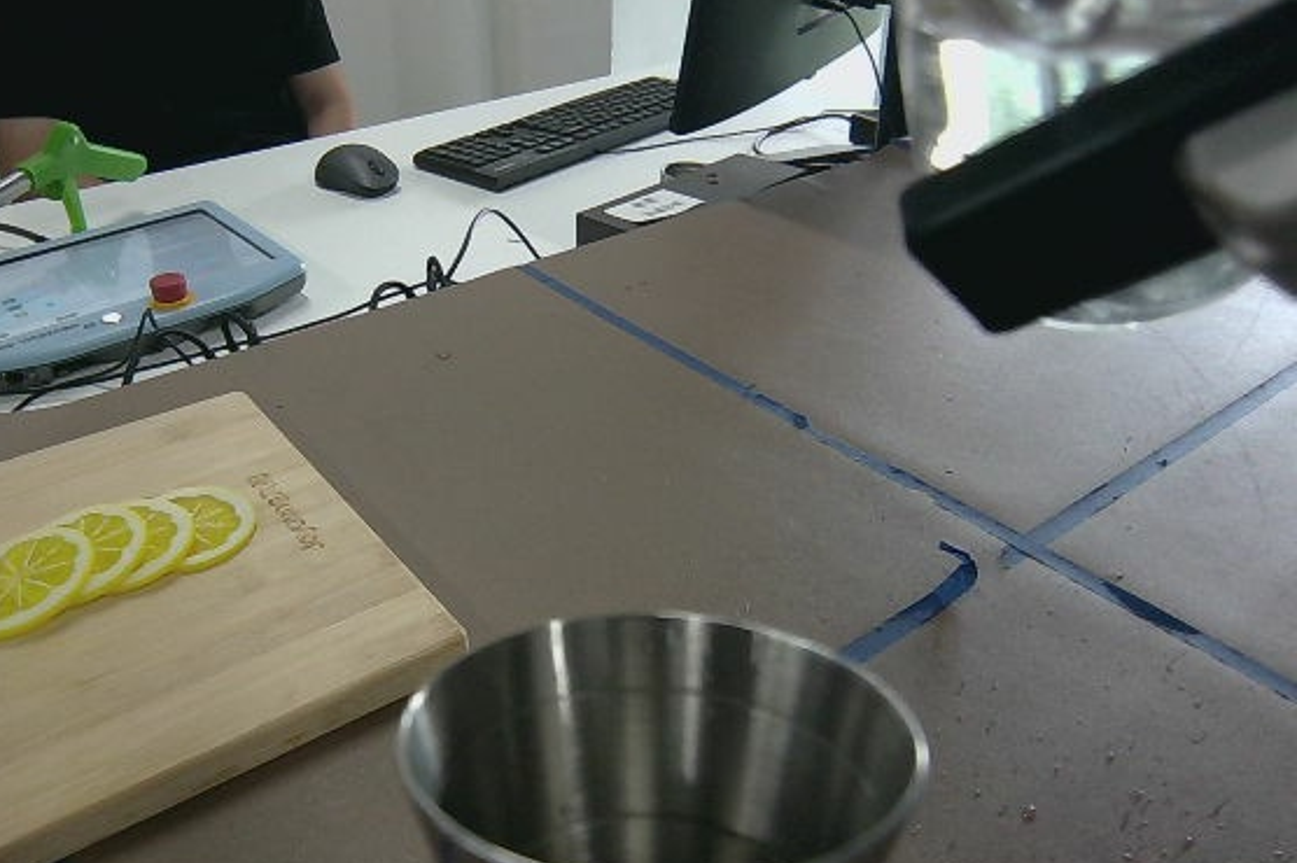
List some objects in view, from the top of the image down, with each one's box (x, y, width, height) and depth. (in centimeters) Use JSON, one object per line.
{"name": "black keyboard", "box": [413, 77, 261, 114], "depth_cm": 128.6}
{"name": "black computer mouse", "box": [315, 142, 84, 56], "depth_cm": 118.0}
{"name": "black box", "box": [576, 154, 238, 91], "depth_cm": 100.3}
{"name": "lemon slice", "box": [163, 485, 94, 89], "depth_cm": 47.3}
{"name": "lemon slice", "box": [112, 497, 82, 95], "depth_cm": 46.3}
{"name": "lemon slice", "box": [58, 504, 89, 98], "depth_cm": 45.4}

